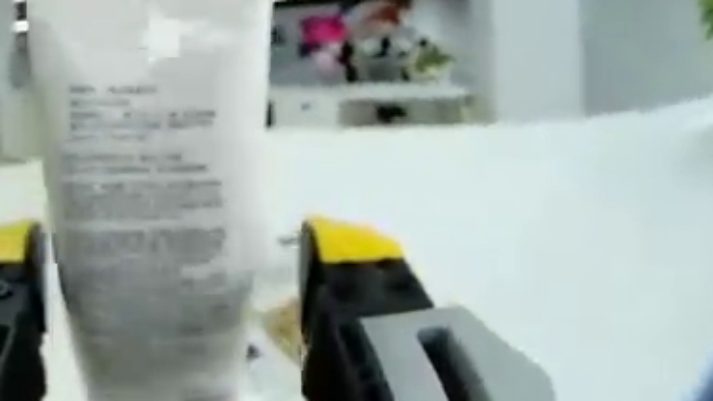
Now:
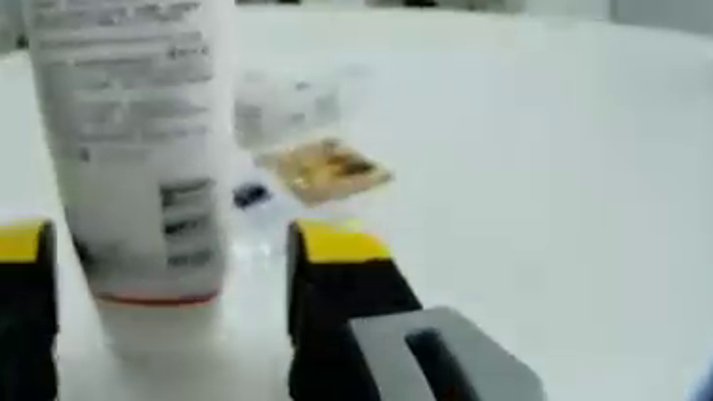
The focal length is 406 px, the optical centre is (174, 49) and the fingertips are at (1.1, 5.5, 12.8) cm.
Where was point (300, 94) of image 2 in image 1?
[283, 249]
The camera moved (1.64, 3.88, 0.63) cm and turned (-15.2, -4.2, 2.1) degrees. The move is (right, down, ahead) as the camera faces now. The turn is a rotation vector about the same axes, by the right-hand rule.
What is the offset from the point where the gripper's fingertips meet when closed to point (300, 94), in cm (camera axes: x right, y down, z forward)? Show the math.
Same point in image 1: (283, 249)
Lens distortion: too large to triangulate
Estimated depth ≈ 29.5 cm
Right of the camera ≈ 9.5 cm
Down from the camera ≈ 3.4 cm
Offset = (right, down, depth) − fingertips = (9.5, 3.4, 29.5) − (1.1, 5.5, 12.8) = (8.4, -2.1, 16.7) cm
Between the fingers? no
